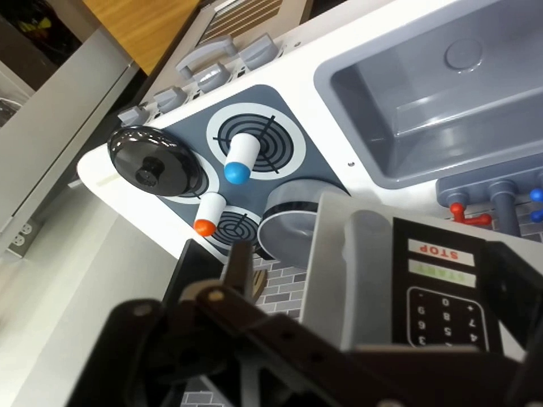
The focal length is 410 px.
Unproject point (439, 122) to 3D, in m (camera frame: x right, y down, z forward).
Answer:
(0.201, -0.097, 0.490)

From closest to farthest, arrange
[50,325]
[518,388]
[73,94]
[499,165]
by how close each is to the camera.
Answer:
[518,388]
[499,165]
[50,325]
[73,94]

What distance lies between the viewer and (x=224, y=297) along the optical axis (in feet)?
0.375

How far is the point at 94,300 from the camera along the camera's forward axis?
84.3 centimetres

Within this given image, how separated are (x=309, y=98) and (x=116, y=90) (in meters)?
0.877

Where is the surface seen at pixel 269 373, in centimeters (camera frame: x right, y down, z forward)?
(0.0, 4.0, 9.8)

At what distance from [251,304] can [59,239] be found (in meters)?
1.074

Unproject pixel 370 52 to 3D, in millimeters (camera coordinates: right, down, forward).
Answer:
(88, -134, 365)

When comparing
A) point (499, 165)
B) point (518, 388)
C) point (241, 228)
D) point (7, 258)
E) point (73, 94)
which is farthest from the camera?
point (7, 258)

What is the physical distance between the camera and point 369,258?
6.15 inches

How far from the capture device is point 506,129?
1.414 ft

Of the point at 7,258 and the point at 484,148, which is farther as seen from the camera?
the point at 7,258

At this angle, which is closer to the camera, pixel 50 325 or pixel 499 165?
pixel 499 165

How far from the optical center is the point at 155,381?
4.00 inches

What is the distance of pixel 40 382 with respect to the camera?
0.728 m

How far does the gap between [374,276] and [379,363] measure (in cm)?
6.2

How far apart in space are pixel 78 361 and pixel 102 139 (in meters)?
0.573

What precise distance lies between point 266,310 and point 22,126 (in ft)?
2.280

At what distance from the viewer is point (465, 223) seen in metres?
0.427

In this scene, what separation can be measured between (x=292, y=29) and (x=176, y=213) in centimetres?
31.8

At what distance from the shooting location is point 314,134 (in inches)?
18.37

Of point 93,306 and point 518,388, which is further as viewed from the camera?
point 93,306

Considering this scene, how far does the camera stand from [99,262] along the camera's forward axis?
0.871 metres
